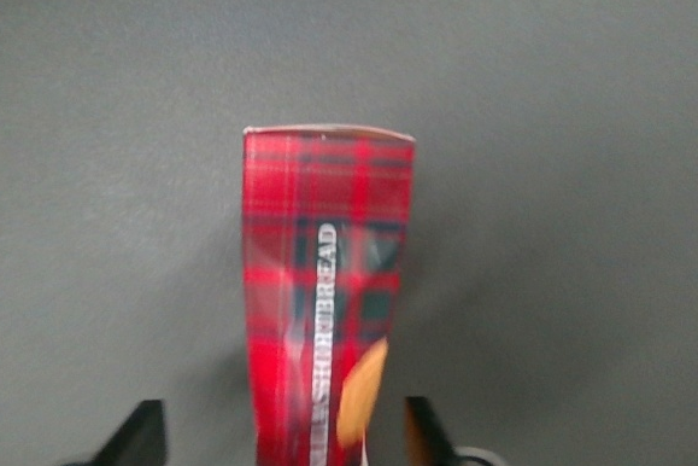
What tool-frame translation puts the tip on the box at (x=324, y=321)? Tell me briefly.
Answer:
Approximately 0.01 metres right, 0.04 metres up and 0.04 metres back.
